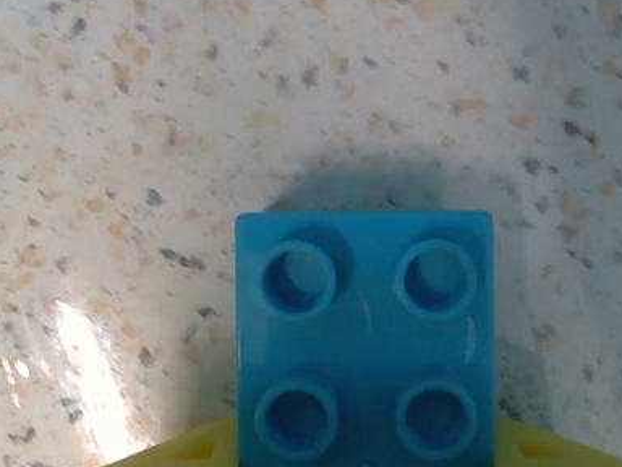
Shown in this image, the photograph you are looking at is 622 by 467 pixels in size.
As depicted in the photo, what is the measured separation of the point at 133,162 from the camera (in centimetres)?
9.7

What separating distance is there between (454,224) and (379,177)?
0.078 ft

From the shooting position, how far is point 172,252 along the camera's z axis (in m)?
0.097

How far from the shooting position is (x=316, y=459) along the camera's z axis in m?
0.075

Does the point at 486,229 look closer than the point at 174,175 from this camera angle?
Yes

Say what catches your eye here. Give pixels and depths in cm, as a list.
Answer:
- light blue brick [365, 372]: 7.4 cm
- speckled table [83, 33]: 9.7 cm

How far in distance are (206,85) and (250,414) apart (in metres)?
0.049

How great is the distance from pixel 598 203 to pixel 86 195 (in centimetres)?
7.8

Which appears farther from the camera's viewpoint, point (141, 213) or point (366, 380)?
point (141, 213)

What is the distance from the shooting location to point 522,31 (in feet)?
0.306

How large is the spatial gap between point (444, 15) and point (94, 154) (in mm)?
57

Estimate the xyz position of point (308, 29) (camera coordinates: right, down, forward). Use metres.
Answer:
(0.000, -0.031, 0.095)

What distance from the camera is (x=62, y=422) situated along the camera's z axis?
99 millimetres

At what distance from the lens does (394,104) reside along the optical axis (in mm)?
95

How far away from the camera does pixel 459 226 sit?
0.074 metres

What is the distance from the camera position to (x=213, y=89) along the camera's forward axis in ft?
0.315

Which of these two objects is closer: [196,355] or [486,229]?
[486,229]

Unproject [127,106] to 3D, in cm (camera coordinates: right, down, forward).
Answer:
(-2.7, -1.9, 9.7)
